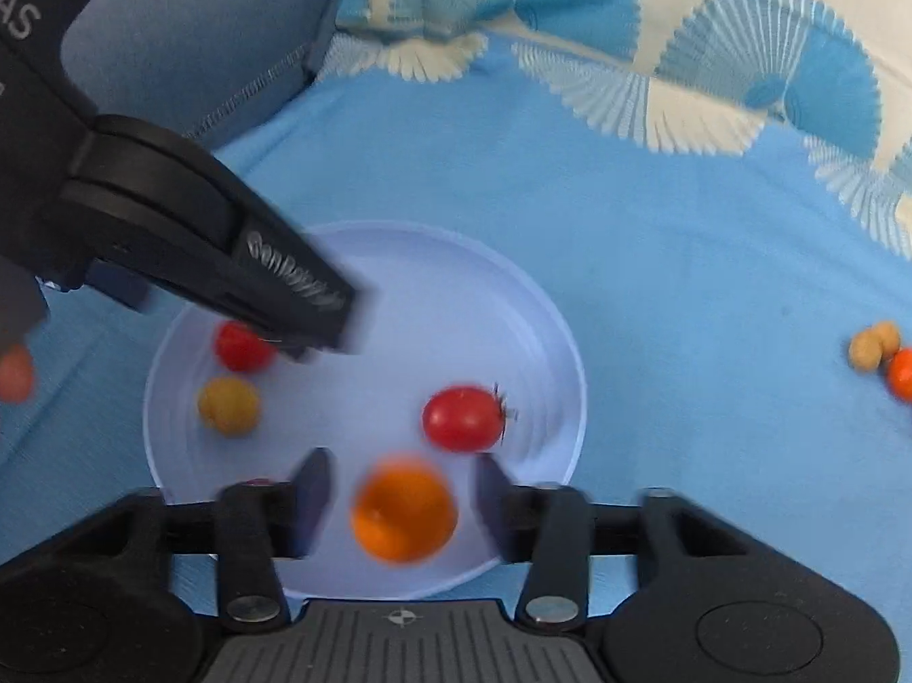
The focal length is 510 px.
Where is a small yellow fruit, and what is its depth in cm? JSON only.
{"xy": [230, 407], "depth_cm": 21.0}
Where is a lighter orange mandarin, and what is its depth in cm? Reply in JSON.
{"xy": [403, 529], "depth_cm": 15.8}
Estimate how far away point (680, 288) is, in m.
0.27
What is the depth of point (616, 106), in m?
0.39
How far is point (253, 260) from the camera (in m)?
0.11
